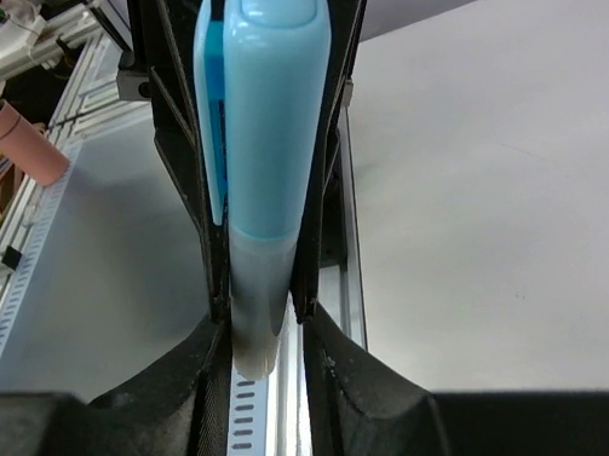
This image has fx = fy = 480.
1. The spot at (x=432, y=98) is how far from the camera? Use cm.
54.9 cm
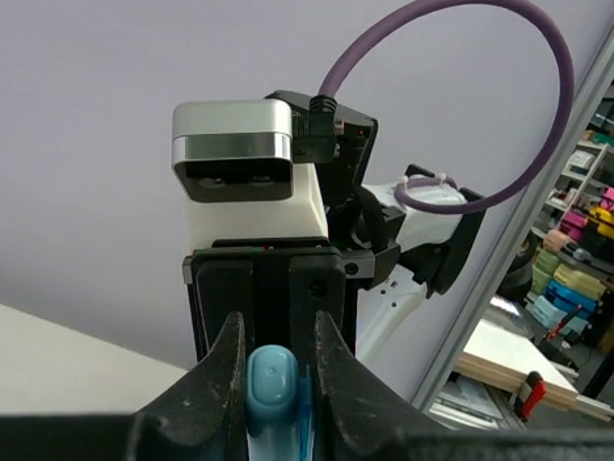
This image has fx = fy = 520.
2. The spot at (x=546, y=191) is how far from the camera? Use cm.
76.1 cm
